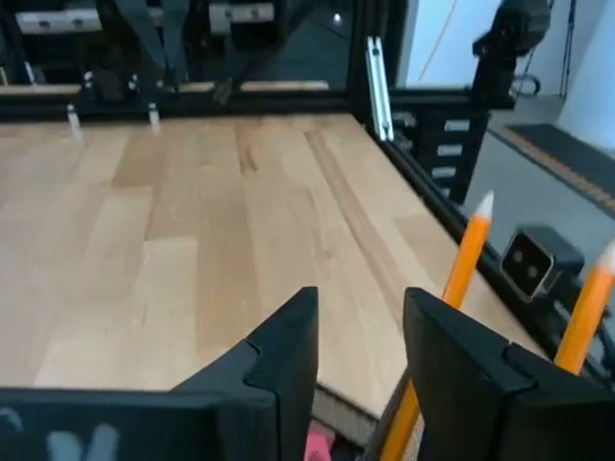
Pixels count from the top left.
### closer to camera: the spot at pixel (497, 168) or the spot at pixel (581, 26)? Reply in plain English.
Should be the spot at pixel (497, 168).

### What's farther from the viewpoint: the spot at pixel (9, 104) or the spot at pixel (96, 241)? Reply in plain English.
The farther one is the spot at pixel (9, 104).

### which is deeper the spot at pixel (443, 30) or the spot at pixel (276, 264)
Reply in plain English.
Probably the spot at pixel (443, 30).

